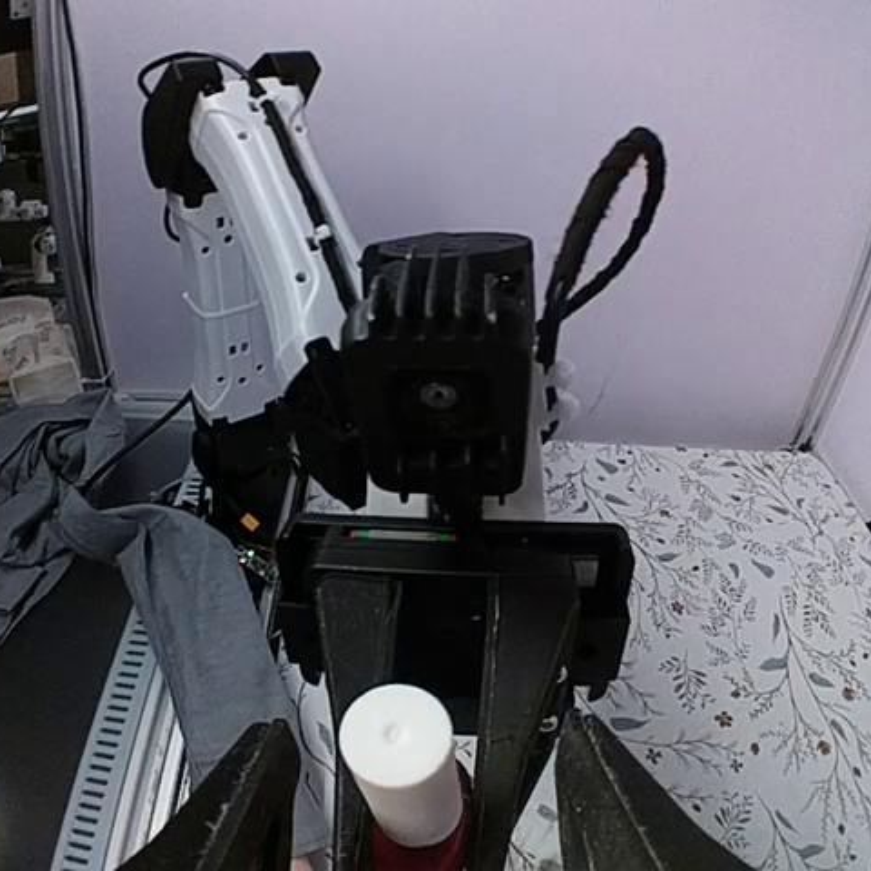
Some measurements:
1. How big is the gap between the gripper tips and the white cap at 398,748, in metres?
The gap between the jaw tips and the white cap at 398,748 is about 0.025 m.
